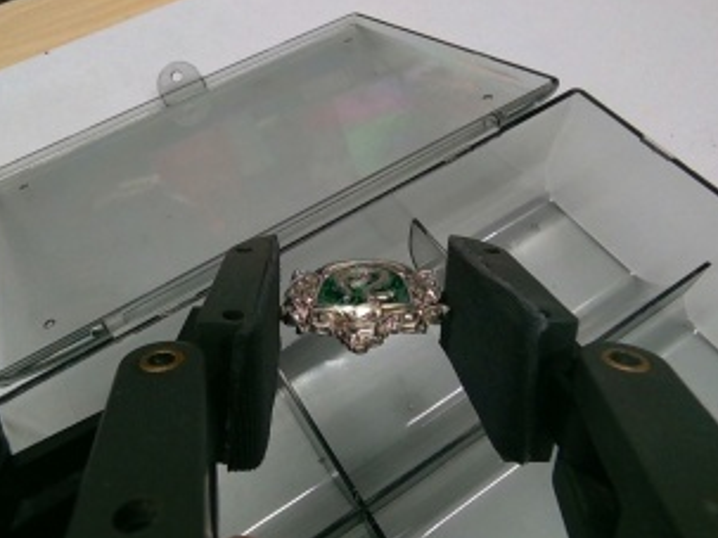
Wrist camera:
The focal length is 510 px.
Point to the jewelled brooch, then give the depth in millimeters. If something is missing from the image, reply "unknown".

(363, 302), 95 millimetres

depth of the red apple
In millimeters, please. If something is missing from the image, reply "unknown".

unknown

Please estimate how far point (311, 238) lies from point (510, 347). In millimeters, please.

It comes to 71 millimetres.

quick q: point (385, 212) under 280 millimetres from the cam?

yep

